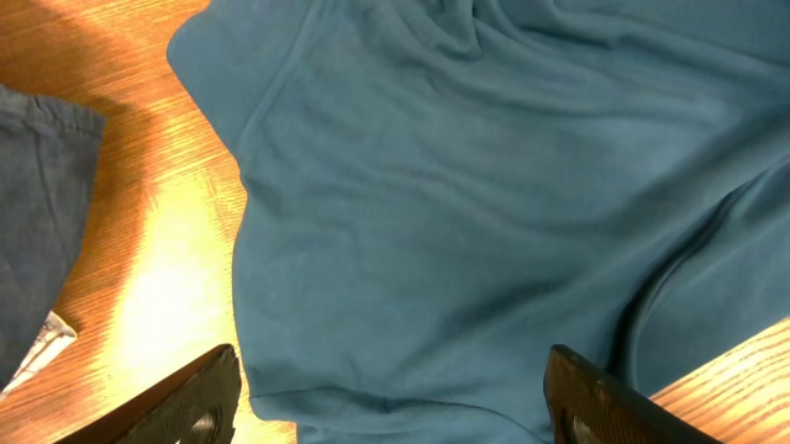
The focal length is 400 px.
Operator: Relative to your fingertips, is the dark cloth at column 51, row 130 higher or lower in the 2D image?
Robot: higher
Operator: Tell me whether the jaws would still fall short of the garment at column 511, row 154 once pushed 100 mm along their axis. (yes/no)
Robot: yes
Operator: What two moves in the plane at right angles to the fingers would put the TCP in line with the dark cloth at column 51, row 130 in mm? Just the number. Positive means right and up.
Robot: -170, +27
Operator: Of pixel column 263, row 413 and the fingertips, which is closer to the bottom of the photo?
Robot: pixel column 263, row 413
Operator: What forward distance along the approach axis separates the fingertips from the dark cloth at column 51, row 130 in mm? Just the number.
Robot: 125
